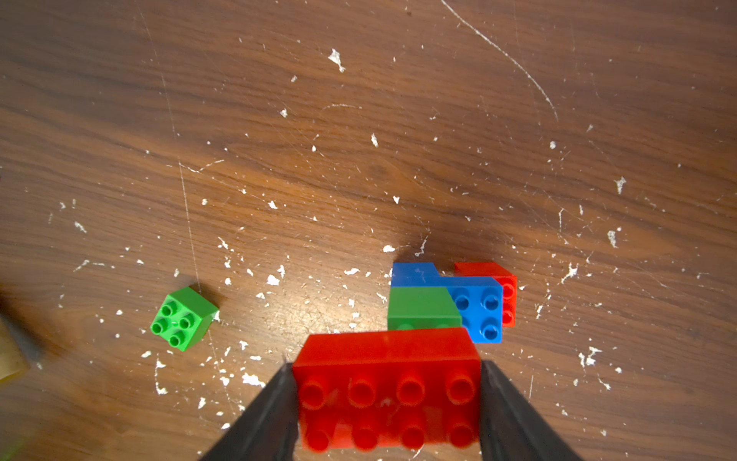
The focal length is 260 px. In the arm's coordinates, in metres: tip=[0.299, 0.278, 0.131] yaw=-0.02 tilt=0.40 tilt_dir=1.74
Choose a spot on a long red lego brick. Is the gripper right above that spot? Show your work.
Long red lego brick: at (387, 388)
Where the gripper would land: (382, 380)
Offset right in the image ~ 0.003 m
Offset up in the image ~ 0.005 m, ignoring height (the point only appears below the landing spot because of the viewpoint)
Image right, in the arm's axes = (cos(yaw), sin(yaw)) = (cos(-0.02), sin(-0.02)) = (1.000, -0.020)
Image up, in the arm's axes = (-sin(yaw), cos(yaw)) = (0.020, 1.000)
Move = offset right * image right + offset up * image up = 0.003 * (1.000, -0.020) + 0.005 * (0.020, 1.000) = (0.003, 0.005) m
Target = tip + move = (0.299, 0.278) + (0.003, 0.005) = (0.302, 0.283) m
Distance to move = sqrt(0.003**2 + 0.005**2) = 0.006 m
Lined up (within 0.02 m)? 0.006 < 0.02, so yes
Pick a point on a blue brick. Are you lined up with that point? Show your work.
Blue brick: at (477, 293)
Where the gripper would land: (382, 380)
Offset right in the image ~ 0.048 m
Offset up in the image ~ 0.017 m
Image right, in the arm's axes = (cos(yaw), sin(yaw)) = (cos(-0.02), sin(-0.02)) = (1.000, -0.020)
Image up, in the arm's axes = (-sin(yaw), cos(yaw)) = (0.020, 1.000)
Move = offset right * image right + offset up * image up = 0.048 * (1.000, -0.020) + 0.017 * (0.020, 1.000) = (0.048, 0.016) m
Target = tip + move = (0.299, 0.278) + (0.048, 0.016) = (0.347, 0.294) m
Distance to move = sqrt(0.048**2 + 0.016**2) = 0.051 m
Lined up (within 0.02 m)? 0.051 >= 0.02, so no
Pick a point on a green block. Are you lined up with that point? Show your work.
Green block: at (185, 315)
Where the gripper would land: (382, 380)
Offset right in the image ~ -0.160 m
Offset up in the image ~ -0.017 m, ignoring height (the point only appears above the landing spot because of the viewpoint)
Image right, in the arm's axes = (cos(yaw), sin(yaw)) = (cos(-0.02), sin(-0.02)) = (1.000, -0.020)
Image up, in the arm's axes = (-sin(yaw), cos(yaw)) = (0.020, 1.000)
Move = offset right * image right + offset up * image up = -0.160 * (1.000, -0.020) + (-0.017) * (0.020, 1.000) = (-0.160, -0.014) m
Target = tip + move = (0.299, 0.278) + (-0.160, -0.014) = (0.139, 0.264) m
Distance to move = sqrt((-0.160)**2 + (-0.014)**2) = 0.161 m
Lined up (within 0.02 m)? 0.161 >= 0.02, so no
